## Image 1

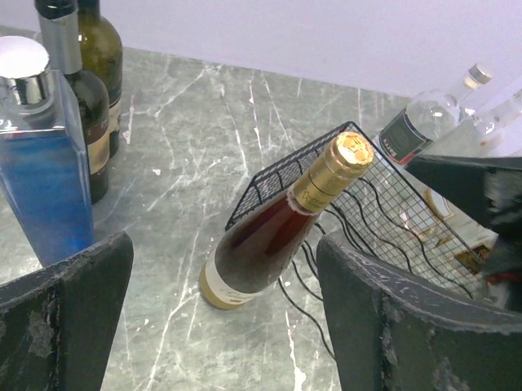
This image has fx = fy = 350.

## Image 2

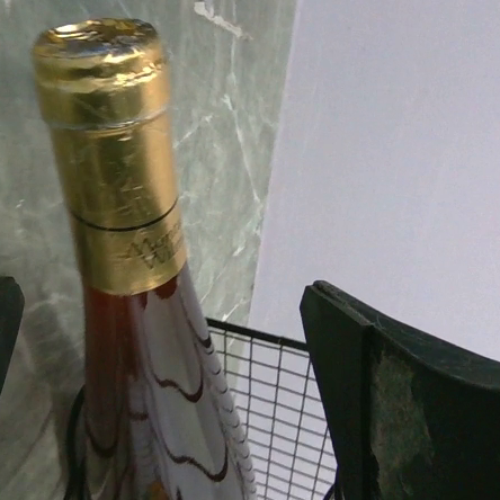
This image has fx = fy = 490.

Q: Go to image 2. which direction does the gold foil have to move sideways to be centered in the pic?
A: Right.
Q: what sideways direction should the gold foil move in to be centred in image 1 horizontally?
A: Left.
